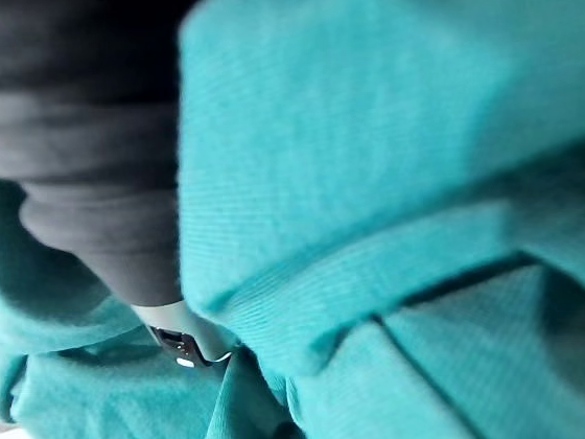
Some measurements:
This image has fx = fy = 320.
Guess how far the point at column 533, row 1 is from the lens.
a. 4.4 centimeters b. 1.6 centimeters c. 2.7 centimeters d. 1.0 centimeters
a

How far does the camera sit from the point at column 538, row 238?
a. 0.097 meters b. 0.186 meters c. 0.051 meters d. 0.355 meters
c

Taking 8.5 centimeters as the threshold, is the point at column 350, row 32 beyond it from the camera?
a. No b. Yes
a

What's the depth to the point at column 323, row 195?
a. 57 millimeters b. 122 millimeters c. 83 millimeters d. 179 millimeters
a

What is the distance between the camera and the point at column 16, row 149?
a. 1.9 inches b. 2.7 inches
b

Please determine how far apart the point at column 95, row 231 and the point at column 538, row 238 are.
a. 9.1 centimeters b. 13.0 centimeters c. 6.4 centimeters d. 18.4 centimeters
a

